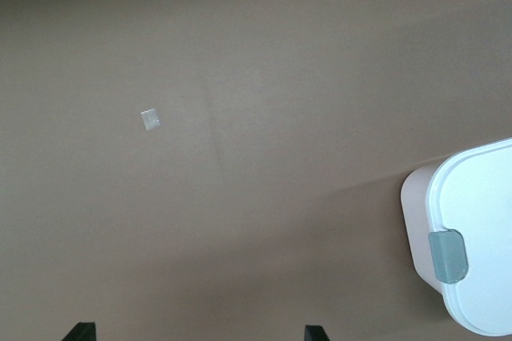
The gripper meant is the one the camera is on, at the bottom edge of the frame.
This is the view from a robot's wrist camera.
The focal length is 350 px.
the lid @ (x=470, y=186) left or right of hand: right
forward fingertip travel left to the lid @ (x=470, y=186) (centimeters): 25
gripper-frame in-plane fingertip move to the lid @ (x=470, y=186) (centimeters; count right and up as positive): 30, 6
